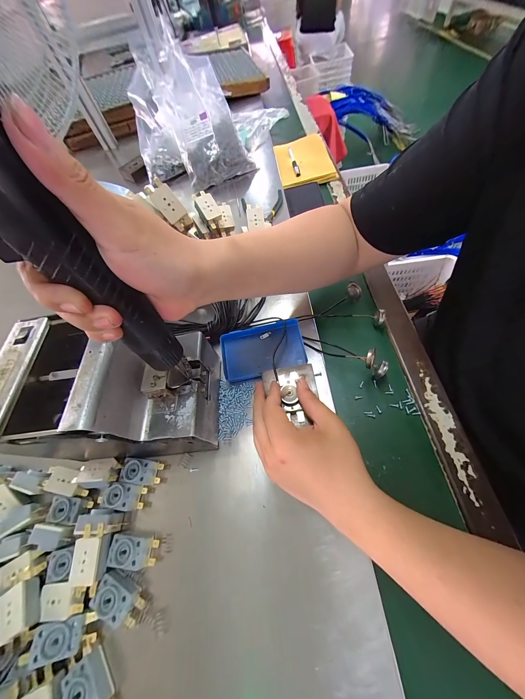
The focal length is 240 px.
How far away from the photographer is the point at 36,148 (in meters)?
0.099

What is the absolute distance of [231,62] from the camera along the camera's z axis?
3.234 feet

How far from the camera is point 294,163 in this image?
598mm

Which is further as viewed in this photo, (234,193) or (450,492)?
(234,193)

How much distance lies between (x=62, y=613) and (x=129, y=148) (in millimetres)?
1193

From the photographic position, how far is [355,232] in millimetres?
284

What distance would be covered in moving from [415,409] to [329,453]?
6.10 inches

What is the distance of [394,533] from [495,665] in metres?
0.101

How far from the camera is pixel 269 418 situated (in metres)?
0.239

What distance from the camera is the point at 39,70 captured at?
0.649m

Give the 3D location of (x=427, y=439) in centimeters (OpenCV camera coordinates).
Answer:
(19.4, 10.6, 28.2)

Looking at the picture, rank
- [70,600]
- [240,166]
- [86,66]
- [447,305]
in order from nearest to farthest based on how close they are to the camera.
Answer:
[70,600] < [447,305] < [240,166] < [86,66]

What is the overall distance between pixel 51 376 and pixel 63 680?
0.867 feet

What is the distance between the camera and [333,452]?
0.711 ft

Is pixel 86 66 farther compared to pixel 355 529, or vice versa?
pixel 86 66

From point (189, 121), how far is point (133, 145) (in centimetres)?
48.9

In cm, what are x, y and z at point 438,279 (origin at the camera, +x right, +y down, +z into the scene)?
(70.8, -28.1, 96.5)

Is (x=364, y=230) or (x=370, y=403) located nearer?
(x=364, y=230)

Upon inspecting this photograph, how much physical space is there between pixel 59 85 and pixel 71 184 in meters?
1.014

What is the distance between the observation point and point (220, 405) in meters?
0.318

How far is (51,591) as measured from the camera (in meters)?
0.236

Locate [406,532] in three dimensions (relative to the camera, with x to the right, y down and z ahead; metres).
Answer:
(0.112, 0.143, 0.188)

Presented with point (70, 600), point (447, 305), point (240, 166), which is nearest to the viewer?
point (70, 600)
